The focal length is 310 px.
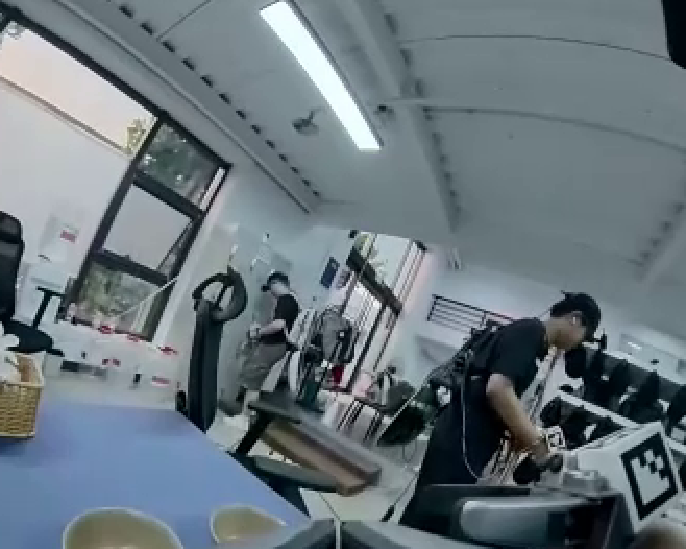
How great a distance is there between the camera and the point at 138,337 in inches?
114.73

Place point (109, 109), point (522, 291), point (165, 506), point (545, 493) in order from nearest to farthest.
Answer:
point (545, 493)
point (165, 506)
point (109, 109)
point (522, 291)

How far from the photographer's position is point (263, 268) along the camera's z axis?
328.2cm

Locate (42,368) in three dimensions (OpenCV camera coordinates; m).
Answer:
(-2.348, 0.573, 1.798)

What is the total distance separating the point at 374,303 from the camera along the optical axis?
498.8 cm

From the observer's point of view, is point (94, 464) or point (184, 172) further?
point (184, 172)

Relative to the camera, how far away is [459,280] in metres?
5.32

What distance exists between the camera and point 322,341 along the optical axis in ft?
12.89

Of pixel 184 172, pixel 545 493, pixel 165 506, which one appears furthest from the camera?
pixel 184 172

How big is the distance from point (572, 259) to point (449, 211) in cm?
124.9

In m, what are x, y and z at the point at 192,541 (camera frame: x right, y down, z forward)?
(-0.194, 0.326, 0.276)

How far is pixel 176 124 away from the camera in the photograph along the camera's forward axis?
2.97 metres

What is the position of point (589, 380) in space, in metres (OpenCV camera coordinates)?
(1.738, 0.638, 1.805)

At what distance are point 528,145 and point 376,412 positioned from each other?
287.9cm

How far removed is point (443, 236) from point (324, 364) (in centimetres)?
212.5

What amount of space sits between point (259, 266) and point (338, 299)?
1.69 meters

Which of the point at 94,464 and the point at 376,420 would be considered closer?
the point at 94,464

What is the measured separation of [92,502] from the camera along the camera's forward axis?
0.842ft

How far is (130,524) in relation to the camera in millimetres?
221

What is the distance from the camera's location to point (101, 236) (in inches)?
99.71

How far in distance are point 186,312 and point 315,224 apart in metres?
2.04

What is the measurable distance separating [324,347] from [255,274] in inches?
53.69

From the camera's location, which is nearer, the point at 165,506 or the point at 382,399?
the point at 165,506
